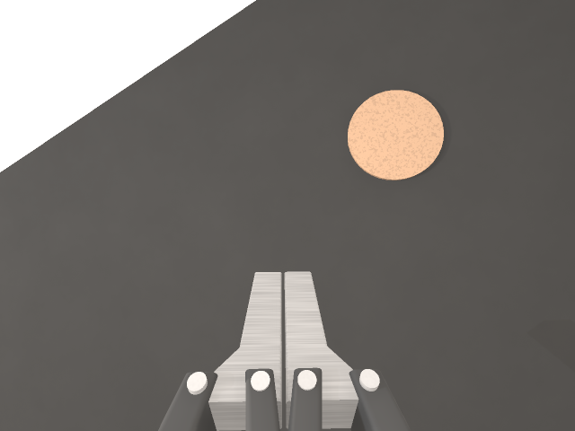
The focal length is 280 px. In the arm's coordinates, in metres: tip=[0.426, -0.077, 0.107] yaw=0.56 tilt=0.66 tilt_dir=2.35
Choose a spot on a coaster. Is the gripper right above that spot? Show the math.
Coaster: pixel (395, 135)
Going straight down, the gripper lands at: (312, 256)
Offset right in the image ~ 0.083 m
Offset up in the image ~ 0.118 m
Image right, in the arm's axes = (cos(yaw), sin(yaw)) = (cos(0.56), sin(0.56)) = (0.847, 0.531)
Image up, in the arm's axes = (-sin(yaw), cos(yaw)) = (-0.531, 0.847)
Move = offset right * image right + offset up * image up = 0.083 * (0.847, 0.531) + 0.118 * (-0.531, 0.847) = (0.008, 0.144) m
Target = tip + move = (0.426, -0.077) + (0.008, 0.144) = (0.434, 0.067) m
Length of the move = sqrt(0.008**2 + 0.144**2) = 0.144 m
Lined up (within 0.02 m)? 0.144 >= 0.02, so no
